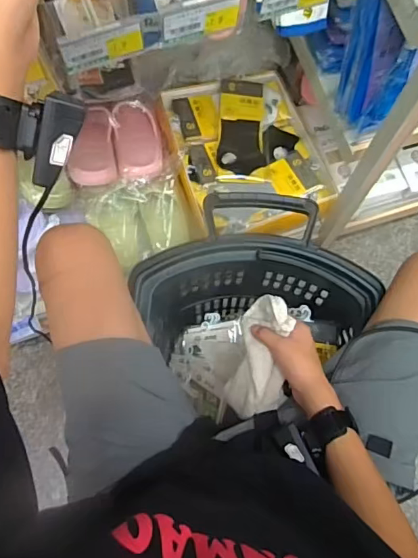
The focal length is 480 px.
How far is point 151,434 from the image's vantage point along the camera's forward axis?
57.3cm

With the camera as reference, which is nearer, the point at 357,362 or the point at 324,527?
the point at 324,527

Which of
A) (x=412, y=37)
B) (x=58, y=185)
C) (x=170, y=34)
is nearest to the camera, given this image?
(x=170, y=34)

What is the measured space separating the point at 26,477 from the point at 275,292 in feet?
1.855

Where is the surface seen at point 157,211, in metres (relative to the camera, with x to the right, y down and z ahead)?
(-0.102, -0.134, 0.976)

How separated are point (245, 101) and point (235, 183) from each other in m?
0.191

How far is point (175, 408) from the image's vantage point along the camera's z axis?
1.976ft

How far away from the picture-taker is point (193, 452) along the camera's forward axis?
54.9 centimetres

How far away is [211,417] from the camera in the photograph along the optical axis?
2.470 ft

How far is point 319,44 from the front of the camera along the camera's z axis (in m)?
0.813

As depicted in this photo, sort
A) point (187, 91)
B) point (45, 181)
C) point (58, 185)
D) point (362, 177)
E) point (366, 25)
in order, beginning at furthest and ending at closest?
point (187, 91) > point (58, 185) > point (362, 177) > point (366, 25) > point (45, 181)

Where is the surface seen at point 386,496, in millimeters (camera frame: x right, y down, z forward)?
(182, 223, 484)

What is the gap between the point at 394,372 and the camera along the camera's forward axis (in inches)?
23.27

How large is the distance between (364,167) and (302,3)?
29.0cm

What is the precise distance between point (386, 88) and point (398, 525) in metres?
0.563

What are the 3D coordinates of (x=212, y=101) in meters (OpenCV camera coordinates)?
(0.008, -0.370, 1.024)

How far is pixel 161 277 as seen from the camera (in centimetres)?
71.1

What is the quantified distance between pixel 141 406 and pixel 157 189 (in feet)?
1.691

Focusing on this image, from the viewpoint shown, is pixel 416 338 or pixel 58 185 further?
pixel 58 185

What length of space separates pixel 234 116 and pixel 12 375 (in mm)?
733

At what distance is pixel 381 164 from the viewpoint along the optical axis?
28.19 inches

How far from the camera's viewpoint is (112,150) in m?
0.988

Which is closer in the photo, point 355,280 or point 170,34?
point 170,34
